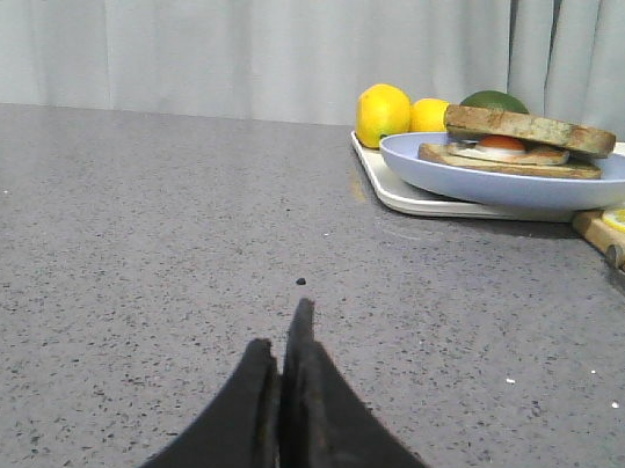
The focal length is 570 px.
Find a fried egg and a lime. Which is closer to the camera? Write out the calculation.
Fried egg: pixel (494, 147), depth ≈ 49.3 cm
Lime: pixel (484, 99), depth ≈ 63.4 cm
Compare the depths: 49.3 < 63.4
Answer: fried egg
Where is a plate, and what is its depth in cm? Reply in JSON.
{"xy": [528, 196], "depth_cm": 41.2}
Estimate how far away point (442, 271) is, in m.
0.364
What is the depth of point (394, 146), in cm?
55.4
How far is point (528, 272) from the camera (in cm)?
37.1
